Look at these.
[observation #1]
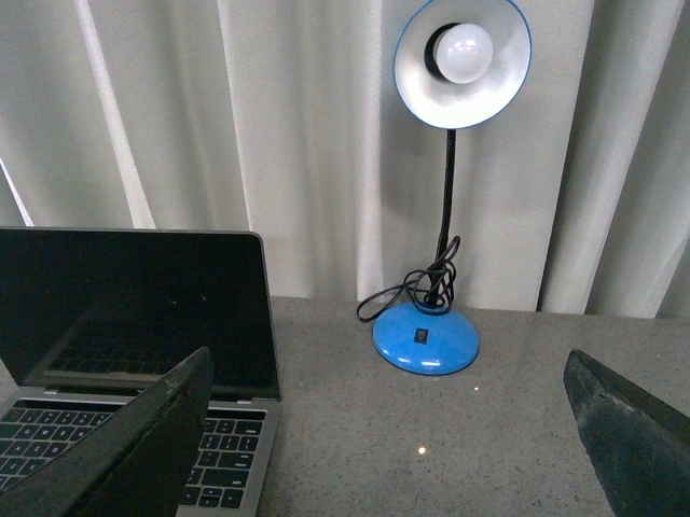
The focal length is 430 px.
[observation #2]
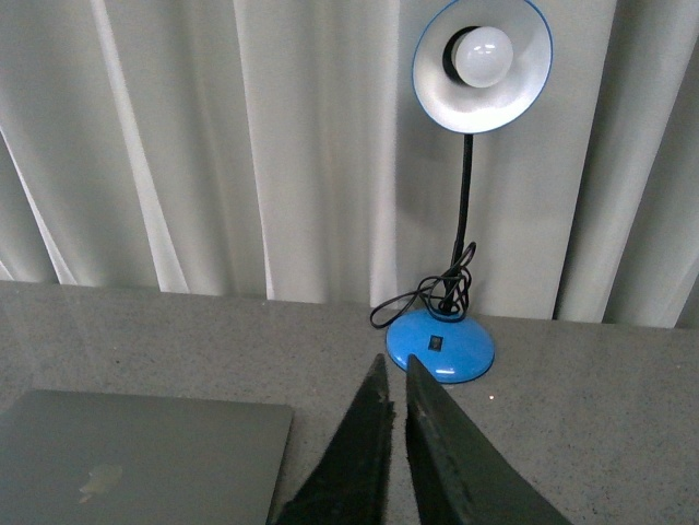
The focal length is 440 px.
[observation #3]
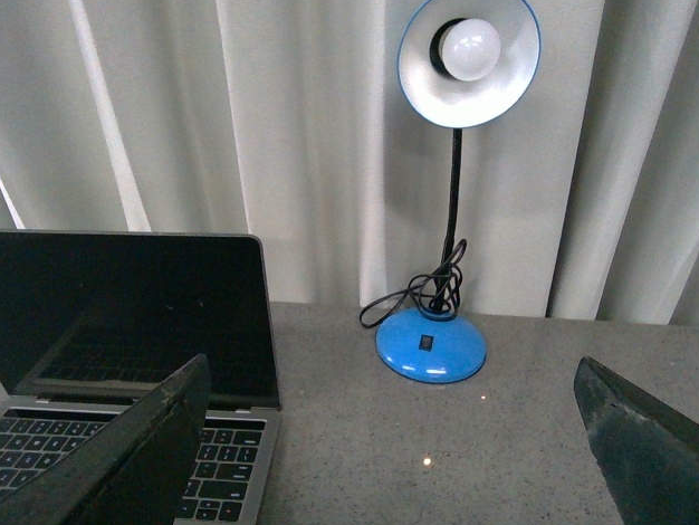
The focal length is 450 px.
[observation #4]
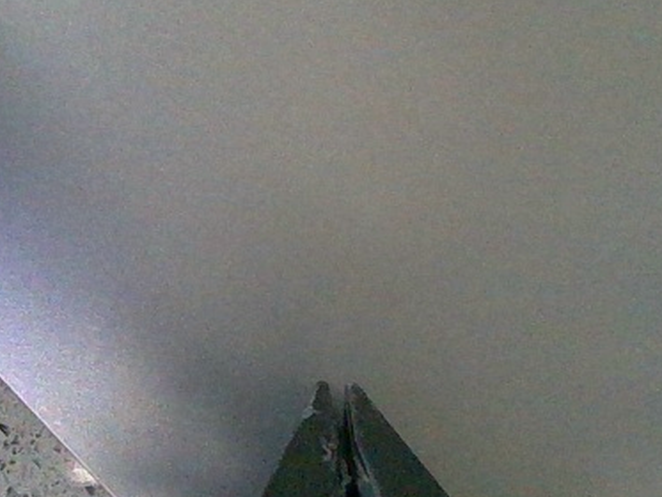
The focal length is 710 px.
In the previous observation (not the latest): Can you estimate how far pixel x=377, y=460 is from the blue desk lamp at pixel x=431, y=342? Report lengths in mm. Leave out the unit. 162
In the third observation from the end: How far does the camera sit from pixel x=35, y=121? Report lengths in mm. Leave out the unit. 571
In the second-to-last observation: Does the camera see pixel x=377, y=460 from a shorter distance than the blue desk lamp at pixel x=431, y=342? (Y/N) Y
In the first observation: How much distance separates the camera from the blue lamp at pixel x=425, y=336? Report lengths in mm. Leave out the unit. 536
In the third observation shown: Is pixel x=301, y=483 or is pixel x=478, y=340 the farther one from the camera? pixel x=478, y=340
